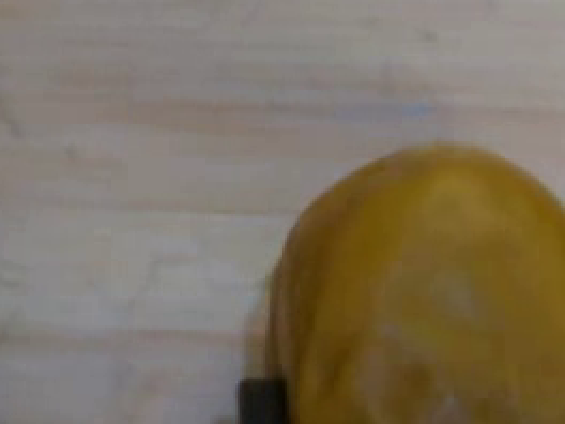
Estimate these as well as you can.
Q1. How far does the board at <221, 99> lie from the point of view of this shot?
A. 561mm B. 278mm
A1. B.

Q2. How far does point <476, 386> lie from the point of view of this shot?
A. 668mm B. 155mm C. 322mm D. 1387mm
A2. B.

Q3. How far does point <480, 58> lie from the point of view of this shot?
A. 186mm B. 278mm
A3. B.

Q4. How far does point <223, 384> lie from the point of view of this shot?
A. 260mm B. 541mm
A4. A.

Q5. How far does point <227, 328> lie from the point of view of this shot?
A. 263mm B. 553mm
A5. A.

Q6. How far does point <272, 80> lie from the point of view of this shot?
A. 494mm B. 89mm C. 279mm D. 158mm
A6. C.

